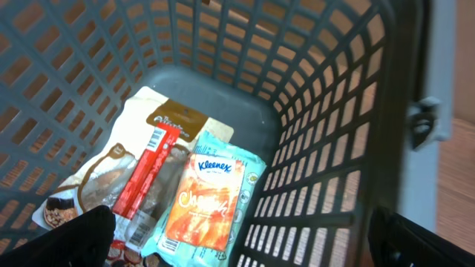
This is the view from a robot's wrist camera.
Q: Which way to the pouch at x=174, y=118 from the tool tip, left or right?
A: left
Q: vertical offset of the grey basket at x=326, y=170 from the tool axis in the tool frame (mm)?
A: down by 37 mm
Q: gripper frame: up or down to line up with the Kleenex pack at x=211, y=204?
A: down
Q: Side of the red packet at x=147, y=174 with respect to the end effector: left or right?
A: left
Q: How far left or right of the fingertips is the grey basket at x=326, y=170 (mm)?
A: right by 70 mm
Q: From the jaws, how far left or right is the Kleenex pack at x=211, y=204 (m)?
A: left by 0.021 m
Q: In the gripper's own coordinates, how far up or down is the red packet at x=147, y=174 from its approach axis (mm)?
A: down by 102 mm
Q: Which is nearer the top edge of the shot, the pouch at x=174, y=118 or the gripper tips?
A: the pouch at x=174, y=118
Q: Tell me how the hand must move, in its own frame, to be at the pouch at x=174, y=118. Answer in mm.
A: left by 92 mm, down by 61 mm and forward by 253 mm
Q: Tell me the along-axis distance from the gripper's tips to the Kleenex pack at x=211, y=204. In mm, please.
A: 85 mm
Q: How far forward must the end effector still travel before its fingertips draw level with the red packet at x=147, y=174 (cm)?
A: 17.1 cm
